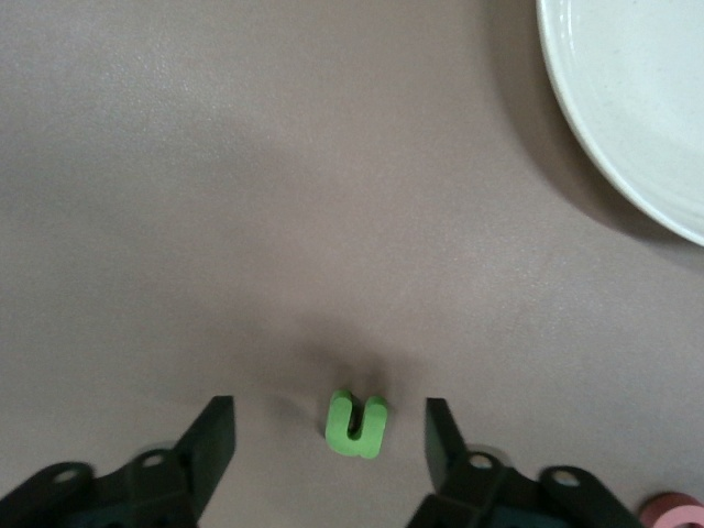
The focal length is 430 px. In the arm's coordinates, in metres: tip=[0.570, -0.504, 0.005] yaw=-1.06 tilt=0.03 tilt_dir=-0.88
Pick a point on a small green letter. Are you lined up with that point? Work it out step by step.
Small green letter: at (358, 422)
Going straight down, the gripper lands at: (328, 429)
Offset right in the image ≈ 0.012 m
Offset up in the image ≈ -0.002 m
Image right, in the arm's axes = (cos(yaw), sin(yaw)) = (cos(-1.06), sin(-1.06)) = (0.489, -0.872)
Image up, in the arm's axes = (-sin(yaw), cos(yaw)) = (0.872, 0.489)
Move = offset right × image right + offset up × image up = 0.012 × (0.489, -0.872) + (-0.002) × (0.872, 0.489) = (0.004, -0.011) m
Goal = tip + move = (0.570, -0.504) + (0.004, -0.011) = (0.574, -0.515) m
Length of the move = √(0.004² + (-0.011)²) = 0.012 m
Lined up (within 0.02 m)? 0.012 < 0.02, so yes
